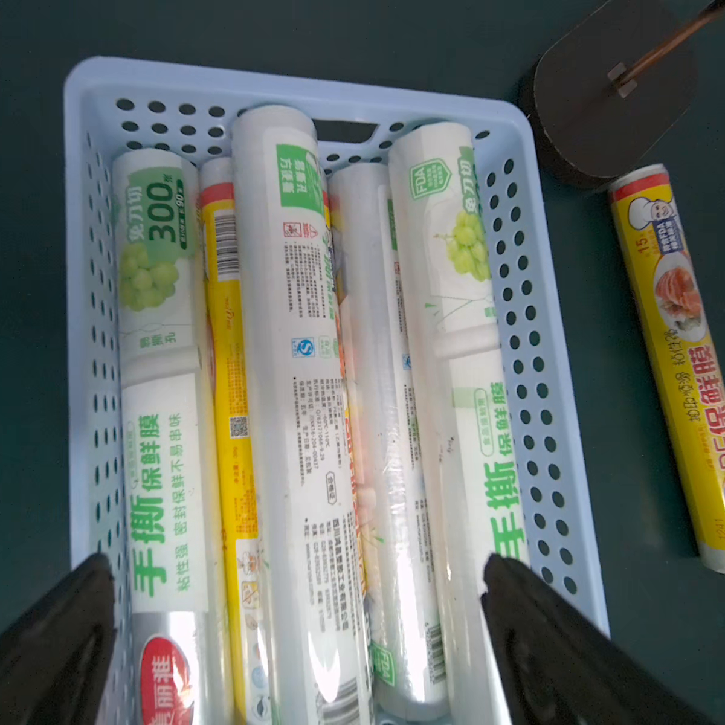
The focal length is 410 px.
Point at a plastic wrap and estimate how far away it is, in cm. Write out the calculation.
Position in the image: (282, 376)
Opposite edges: (252, 420), (345, 413)
Size in the image = √((345 − 252)² + (420 − 413)²) = 93 px
Actual size ≈ 4.4 cm
Depth = focal length × actual size / size in the image = 410 × 4.4 / 93 = 19.4 cm
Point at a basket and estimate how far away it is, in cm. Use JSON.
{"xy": [295, 87], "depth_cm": 20.9}
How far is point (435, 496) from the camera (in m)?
0.22
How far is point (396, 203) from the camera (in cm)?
23.9
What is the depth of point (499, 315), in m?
0.25
